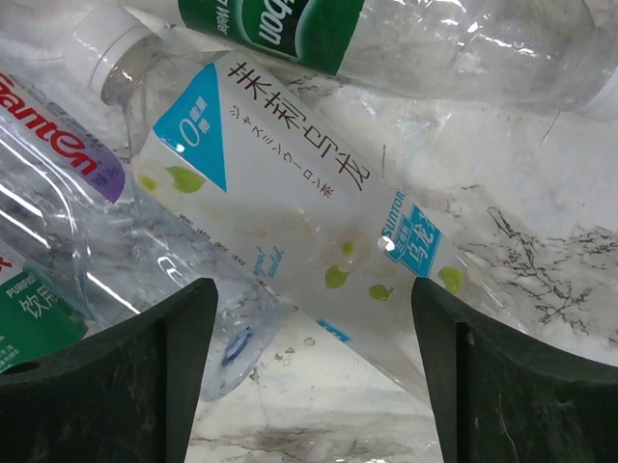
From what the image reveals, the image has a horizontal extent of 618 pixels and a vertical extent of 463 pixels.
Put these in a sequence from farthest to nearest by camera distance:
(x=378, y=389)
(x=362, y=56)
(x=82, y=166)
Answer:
1. (x=378, y=389)
2. (x=362, y=56)
3. (x=82, y=166)

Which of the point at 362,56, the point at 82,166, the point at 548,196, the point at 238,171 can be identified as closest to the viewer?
the point at 238,171

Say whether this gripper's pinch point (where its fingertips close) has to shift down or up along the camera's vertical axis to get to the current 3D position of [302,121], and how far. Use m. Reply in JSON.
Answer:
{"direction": "up", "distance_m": 0.057}

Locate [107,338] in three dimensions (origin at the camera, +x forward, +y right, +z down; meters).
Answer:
(0.095, -0.045, 0.024)

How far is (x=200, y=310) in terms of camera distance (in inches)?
5.29

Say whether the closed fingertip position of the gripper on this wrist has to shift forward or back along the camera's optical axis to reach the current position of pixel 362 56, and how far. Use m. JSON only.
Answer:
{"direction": "forward", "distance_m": 0.033}

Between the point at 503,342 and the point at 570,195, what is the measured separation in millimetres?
154

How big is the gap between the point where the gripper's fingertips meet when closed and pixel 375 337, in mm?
32

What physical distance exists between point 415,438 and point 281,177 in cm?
19.4

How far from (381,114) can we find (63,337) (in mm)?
170

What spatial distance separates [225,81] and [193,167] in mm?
29

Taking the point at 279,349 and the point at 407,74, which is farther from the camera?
the point at 279,349

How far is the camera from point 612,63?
14.3 centimetres

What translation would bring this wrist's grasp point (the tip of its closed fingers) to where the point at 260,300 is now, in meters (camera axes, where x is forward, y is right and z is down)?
(0.031, -0.022, 0.010)

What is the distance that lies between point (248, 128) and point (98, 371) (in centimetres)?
8.3

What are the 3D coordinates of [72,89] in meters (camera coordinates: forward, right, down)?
(0.186, -0.102, -0.062)

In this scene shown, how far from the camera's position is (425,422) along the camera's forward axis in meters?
0.24

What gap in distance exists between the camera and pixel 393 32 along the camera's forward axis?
179 mm

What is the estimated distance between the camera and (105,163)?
161 millimetres

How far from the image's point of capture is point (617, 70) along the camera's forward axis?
5.57 inches

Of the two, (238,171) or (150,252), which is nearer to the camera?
(238,171)

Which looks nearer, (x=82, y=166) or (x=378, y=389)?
(x=82, y=166)

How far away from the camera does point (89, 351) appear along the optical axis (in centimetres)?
8.7

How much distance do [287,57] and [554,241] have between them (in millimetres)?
163

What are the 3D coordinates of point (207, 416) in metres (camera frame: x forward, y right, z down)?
(0.239, -0.058, 0.105)

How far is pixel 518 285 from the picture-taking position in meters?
0.22

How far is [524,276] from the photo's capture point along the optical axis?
21.5 cm
